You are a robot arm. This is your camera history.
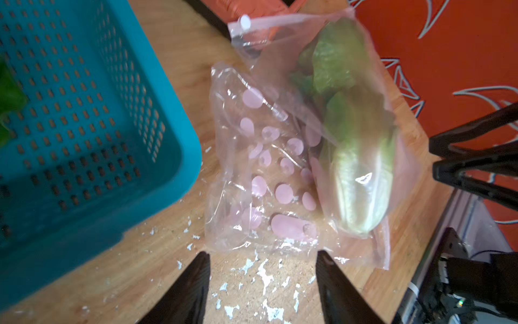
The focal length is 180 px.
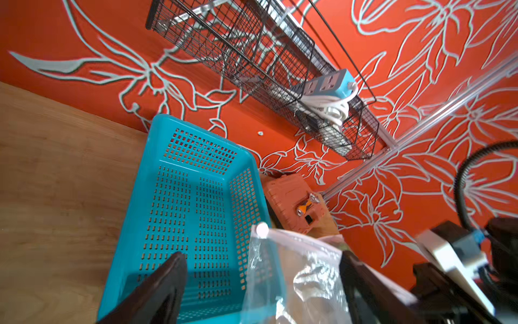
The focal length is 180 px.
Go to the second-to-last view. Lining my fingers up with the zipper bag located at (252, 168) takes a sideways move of 0.5 inches left.
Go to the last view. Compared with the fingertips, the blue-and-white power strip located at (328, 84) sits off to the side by 4.9 inches right.
